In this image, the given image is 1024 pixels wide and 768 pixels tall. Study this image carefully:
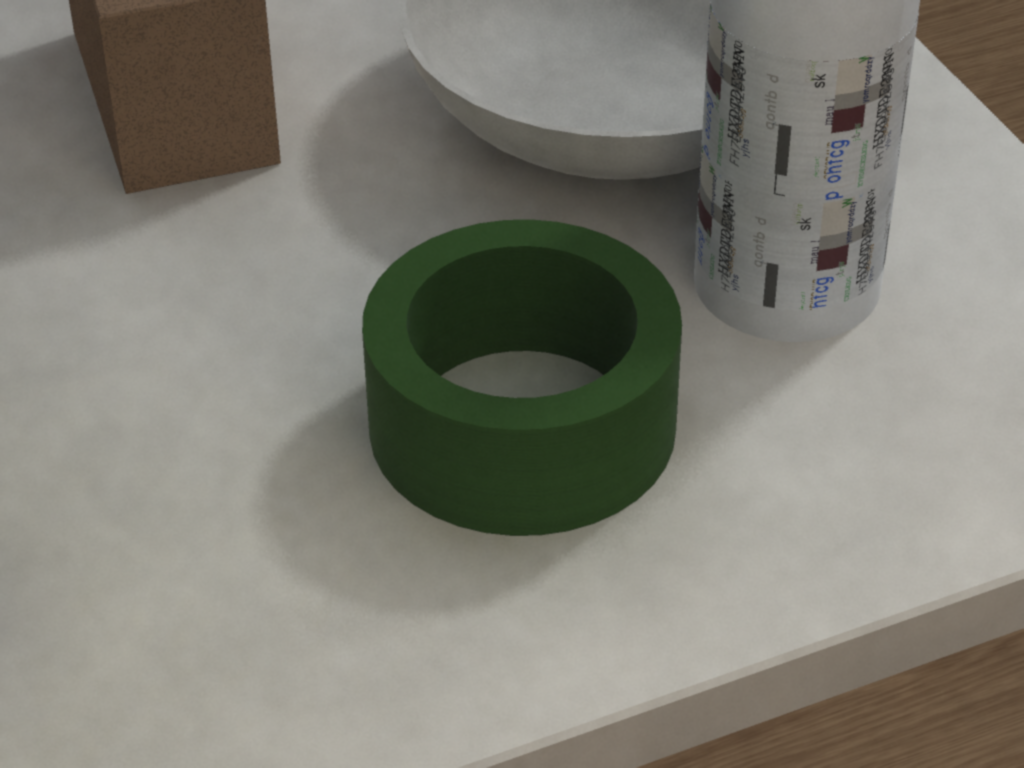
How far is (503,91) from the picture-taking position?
919mm

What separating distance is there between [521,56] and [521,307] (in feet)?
0.57

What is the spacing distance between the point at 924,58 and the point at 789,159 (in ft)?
0.68

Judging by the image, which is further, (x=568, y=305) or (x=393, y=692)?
(x=568, y=305)

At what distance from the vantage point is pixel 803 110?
746 millimetres

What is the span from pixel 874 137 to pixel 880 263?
0.07 metres

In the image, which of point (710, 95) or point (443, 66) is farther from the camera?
point (443, 66)

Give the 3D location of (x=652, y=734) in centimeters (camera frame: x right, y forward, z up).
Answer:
(4.3, 70.3, -10.8)

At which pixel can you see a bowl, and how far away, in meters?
[570, 79], 0.927 meters

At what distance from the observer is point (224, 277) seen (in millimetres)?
843

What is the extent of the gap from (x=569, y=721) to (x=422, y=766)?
47 mm

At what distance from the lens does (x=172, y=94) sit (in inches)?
33.70

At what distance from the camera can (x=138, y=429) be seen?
78.4 cm

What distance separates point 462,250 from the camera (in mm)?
778

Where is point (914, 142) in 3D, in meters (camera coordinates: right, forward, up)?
(0.159, 0.901, 0.095)

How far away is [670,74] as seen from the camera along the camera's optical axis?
92.9 centimetres

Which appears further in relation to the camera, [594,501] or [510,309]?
[510,309]

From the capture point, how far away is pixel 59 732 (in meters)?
0.69
